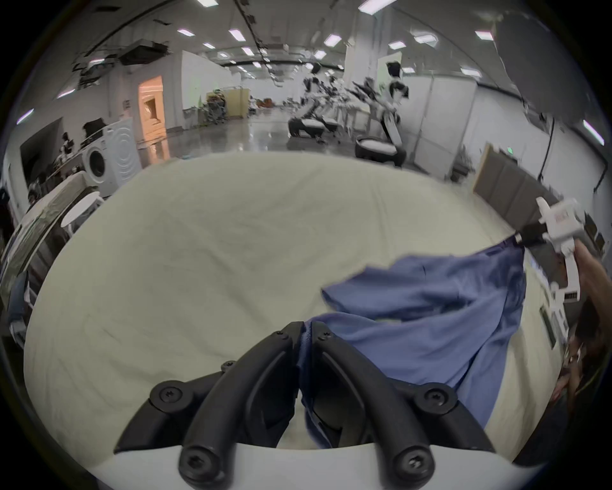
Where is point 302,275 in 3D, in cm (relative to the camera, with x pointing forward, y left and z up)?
(26.3, 0.6, -4.3)

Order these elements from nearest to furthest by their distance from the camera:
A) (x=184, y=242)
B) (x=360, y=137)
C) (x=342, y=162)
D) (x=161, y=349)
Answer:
(x=161, y=349) < (x=184, y=242) < (x=342, y=162) < (x=360, y=137)

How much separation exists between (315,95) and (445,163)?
2.556 m

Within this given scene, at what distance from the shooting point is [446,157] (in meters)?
2.005

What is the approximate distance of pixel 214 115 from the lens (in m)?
4.566

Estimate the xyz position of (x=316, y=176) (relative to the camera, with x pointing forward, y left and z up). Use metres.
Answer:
(0.543, -0.033, 0.219)

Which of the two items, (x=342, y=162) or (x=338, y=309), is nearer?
(x=338, y=309)

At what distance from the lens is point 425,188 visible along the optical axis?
64.6cm

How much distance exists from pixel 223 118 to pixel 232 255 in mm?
7215

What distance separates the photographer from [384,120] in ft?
6.236

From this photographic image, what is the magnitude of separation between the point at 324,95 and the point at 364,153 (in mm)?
1697

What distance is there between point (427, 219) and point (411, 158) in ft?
11.024

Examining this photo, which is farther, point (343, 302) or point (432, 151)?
point (432, 151)

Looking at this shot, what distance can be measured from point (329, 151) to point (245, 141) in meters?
1.617

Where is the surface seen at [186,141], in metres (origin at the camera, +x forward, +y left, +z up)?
(3.250, 2.884, 2.514)

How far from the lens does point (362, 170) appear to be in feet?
2.150

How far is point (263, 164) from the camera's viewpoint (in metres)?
0.588

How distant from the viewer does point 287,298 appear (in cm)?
23.2

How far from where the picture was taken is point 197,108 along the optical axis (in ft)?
14.730

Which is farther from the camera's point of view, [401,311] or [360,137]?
[360,137]

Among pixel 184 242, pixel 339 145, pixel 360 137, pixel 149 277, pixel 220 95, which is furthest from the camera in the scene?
pixel 220 95

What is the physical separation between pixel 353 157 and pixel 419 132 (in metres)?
1.543

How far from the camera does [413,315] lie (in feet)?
0.687
